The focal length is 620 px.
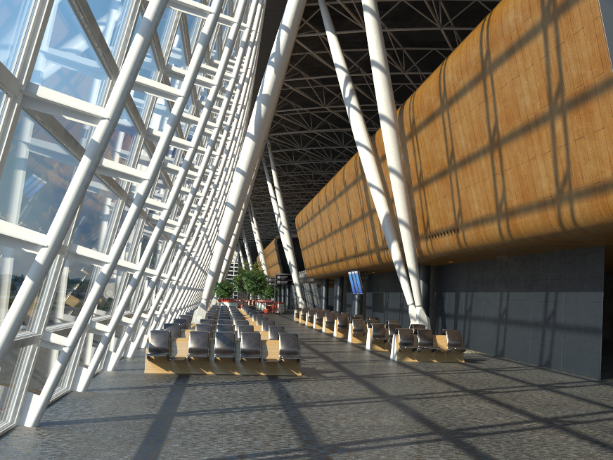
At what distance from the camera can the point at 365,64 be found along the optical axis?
43.7 meters

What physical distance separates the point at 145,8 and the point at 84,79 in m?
2.13

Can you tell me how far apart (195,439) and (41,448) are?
64.1 inches

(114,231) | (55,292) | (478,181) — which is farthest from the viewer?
(478,181)

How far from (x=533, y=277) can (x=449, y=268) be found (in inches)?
254

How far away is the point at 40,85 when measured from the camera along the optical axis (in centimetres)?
558

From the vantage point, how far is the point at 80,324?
7.44 meters

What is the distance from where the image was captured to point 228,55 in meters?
10.8

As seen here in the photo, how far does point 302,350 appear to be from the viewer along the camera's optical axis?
18.7 m

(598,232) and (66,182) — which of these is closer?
(66,182)

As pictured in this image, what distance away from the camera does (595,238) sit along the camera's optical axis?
12.7 metres

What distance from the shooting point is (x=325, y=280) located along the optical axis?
4850 cm

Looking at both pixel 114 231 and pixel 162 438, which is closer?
pixel 162 438

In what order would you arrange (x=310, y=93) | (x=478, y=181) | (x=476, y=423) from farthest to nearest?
(x=310, y=93)
(x=478, y=181)
(x=476, y=423)

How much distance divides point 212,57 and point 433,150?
677cm

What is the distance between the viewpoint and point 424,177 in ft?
64.3

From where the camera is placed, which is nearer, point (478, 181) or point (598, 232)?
point (598, 232)

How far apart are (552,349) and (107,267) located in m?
12.4

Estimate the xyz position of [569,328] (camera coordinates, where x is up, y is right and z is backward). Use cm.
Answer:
(-243, 646, -1516)

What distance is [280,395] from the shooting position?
10175mm

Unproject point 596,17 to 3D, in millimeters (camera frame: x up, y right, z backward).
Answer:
(3416, 4710, -10575)

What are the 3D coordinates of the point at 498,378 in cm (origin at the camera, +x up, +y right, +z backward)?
(-326, 422, -1339)

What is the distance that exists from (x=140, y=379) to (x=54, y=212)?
18.1 feet
